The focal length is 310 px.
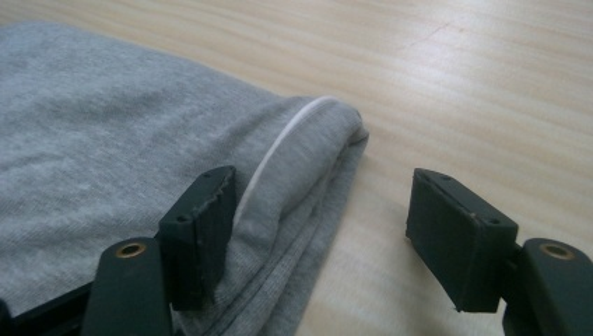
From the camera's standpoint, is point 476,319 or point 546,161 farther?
point 546,161

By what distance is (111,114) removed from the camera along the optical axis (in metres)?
0.126

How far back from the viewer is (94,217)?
9.6 centimetres

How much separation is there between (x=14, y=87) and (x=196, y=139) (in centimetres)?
11.4

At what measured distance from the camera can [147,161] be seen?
11.0 cm

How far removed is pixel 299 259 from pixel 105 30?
0.205 metres

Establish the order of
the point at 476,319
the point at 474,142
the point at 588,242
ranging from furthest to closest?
the point at 474,142
the point at 588,242
the point at 476,319

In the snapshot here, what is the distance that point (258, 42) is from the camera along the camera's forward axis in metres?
0.178

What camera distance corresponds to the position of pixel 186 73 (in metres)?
0.134

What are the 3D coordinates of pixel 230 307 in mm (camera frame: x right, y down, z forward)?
(-17, 36, 79)

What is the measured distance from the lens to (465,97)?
14.4 centimetres

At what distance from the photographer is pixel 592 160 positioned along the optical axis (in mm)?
122

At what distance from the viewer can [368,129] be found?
0.138 m

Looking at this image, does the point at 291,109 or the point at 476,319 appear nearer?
the point at 476,319

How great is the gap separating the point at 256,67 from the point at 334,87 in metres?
0.045

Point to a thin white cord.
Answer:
[286,133]

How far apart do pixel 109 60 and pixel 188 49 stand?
45 mm

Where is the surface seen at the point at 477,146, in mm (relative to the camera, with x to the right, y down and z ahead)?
(78, -9, 129)
